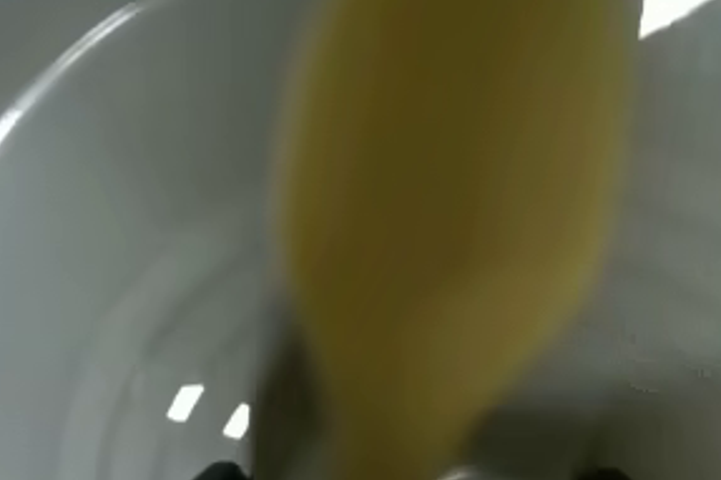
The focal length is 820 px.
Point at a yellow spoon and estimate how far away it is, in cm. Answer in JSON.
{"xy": [458, 104], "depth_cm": 8.7}
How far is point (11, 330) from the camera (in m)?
0.102
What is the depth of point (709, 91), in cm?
8.8
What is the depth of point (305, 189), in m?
0.090
